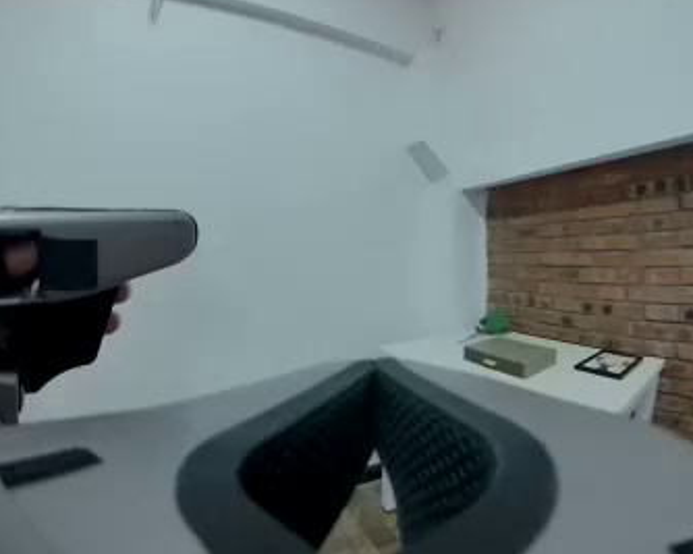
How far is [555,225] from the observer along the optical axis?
107.6 cm

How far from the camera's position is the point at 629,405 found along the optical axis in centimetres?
57.6

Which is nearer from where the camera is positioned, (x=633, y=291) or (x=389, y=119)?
(x=633, y=291)

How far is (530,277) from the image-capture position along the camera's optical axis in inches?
47.50

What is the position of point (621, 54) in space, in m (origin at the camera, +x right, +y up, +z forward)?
(0.866, 0.649, 0.595)

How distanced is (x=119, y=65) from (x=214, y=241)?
777 millimetres

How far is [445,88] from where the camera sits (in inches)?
52.22

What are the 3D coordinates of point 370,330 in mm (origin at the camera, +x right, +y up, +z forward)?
(101, -234, 1366)

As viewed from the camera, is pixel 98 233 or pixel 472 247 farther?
pixel 472 247

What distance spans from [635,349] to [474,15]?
1628 mm

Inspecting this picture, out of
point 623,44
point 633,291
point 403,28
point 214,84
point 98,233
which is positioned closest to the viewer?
point 98,233

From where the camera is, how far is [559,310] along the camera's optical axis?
42.83 inches

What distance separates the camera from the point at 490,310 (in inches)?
55.72

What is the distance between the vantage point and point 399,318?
4.669 feet

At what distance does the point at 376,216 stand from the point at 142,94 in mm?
1069

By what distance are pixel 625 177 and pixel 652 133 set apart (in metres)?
0.229

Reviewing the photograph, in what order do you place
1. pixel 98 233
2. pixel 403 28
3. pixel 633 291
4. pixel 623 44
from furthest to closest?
pixel 403 28 → pixel 633 291 → pixel 623 44 → pixel 98 233

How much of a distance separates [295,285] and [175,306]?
1.452ft

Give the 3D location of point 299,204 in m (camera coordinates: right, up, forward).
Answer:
(-0.188, 0.282, 1.207)

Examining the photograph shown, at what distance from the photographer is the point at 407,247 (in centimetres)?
142.3

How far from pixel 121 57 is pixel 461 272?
1692 millimetres

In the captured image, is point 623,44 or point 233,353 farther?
point 233,353

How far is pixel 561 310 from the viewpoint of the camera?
1.080 m
